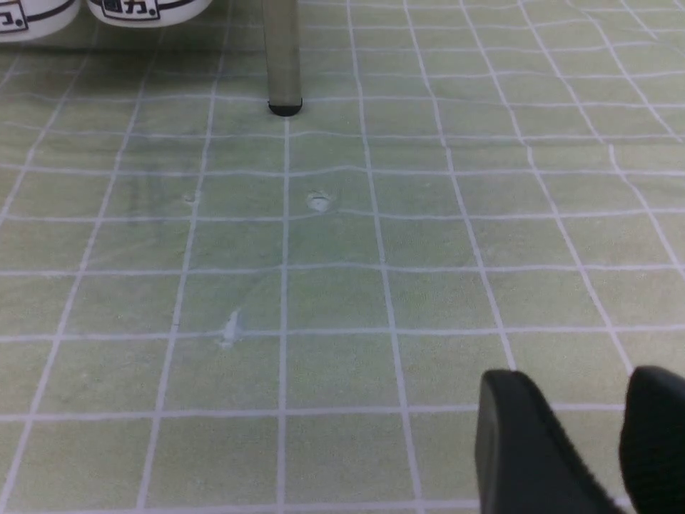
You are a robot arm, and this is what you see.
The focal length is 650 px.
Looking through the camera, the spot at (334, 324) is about 30.0 centimeters away.
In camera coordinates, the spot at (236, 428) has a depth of 25.7 centimeters.
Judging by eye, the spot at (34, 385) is 27.4 centimeters from the camera.
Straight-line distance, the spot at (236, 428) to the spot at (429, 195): 18.5 centimeters.
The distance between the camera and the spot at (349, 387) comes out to 27.2 centimeters.
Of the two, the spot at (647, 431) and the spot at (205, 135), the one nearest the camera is the spot at (647, 431).
